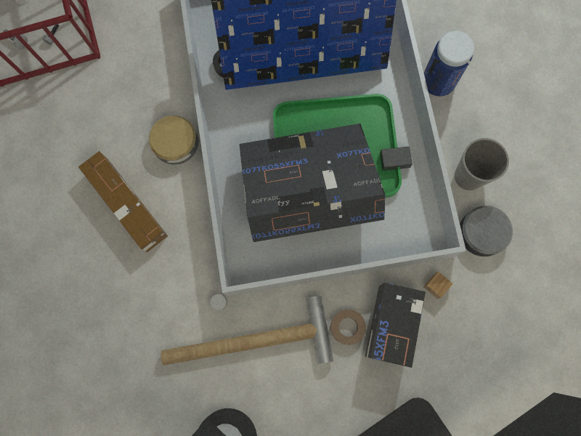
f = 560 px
(1) Looking at this photo, what's the depth of the box at column 123, row 201?
Solution: 97.9 cm
(2) So how far away from us is the block at column 396, row 158 in this picture?
Solution: 99.8 cm
(3) Tell me the distance from the camera to the spot at pixel column 407, row 132.
Solution: 103.5 cm
(4) What's the range from the camera to the spot at pixel column 192, row 349?
Solution: 94.1 cm
(5) how far away is the spot at pixel column 347, row 34 from the camera in this shot
Solution: 96.2 cm
(6) What's the depth to the spot at pixel column 455, row 142?
Solution: 103.1 cm
(7) The spot at pixel column 282, row 44 — depth?
Solution: 95.7 cm
